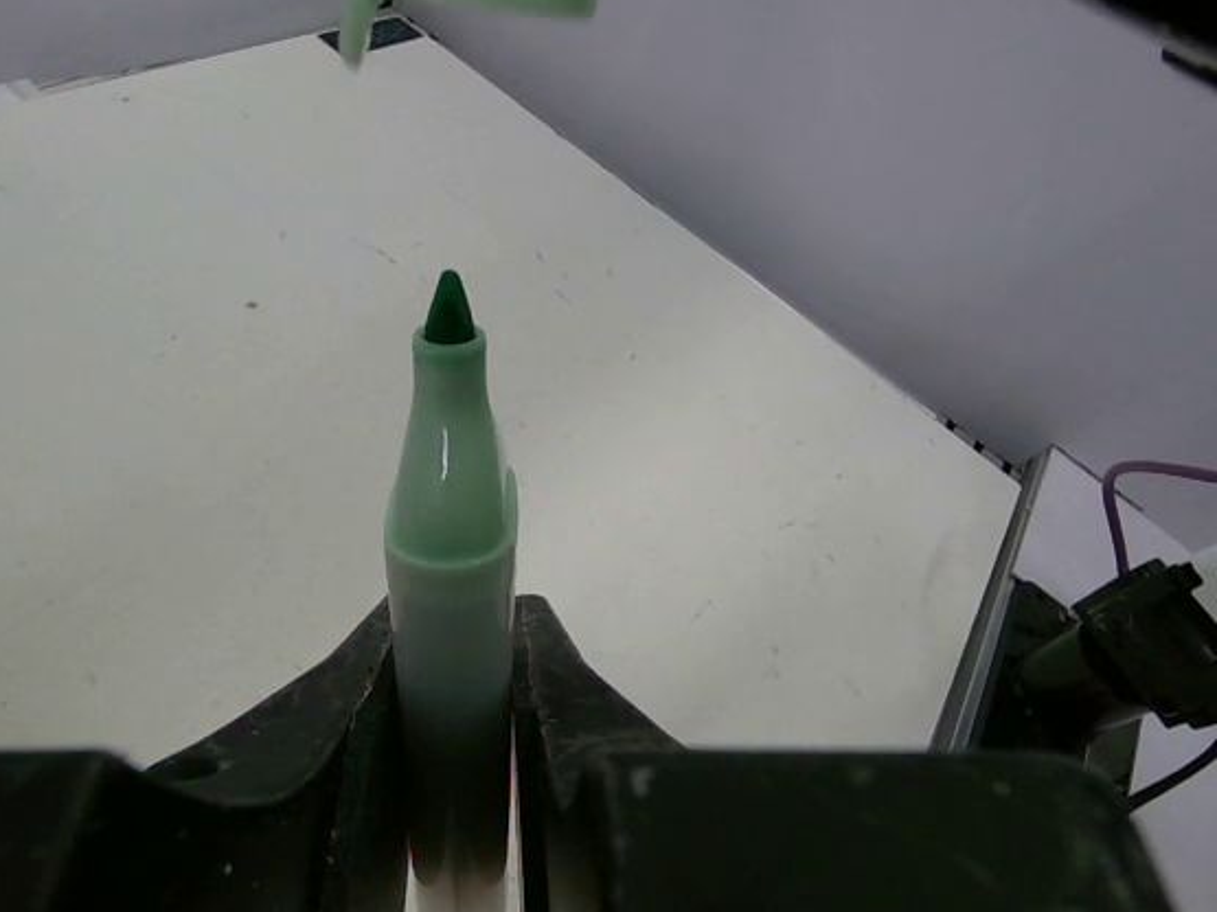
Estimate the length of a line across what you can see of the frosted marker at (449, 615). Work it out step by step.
Actual size ≈ 1.3 cm
Edges: (391, 614), (510, 617)
Apparent size = √((510 - 391)² + (617 - 614)²) = 119 px
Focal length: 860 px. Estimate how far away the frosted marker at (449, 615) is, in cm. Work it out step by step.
Depth = focal length · actual size / apparent size = 860 · 1.3 / 119 = 9.4 cm
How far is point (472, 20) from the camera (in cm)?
82.2
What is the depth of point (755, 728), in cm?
47.2
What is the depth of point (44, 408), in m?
0.433
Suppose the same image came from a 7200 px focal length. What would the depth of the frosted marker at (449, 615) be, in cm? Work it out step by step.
Depth = focal length · actual size / apparent size = 7200 · 1.3 / 119 = 78.7 cm
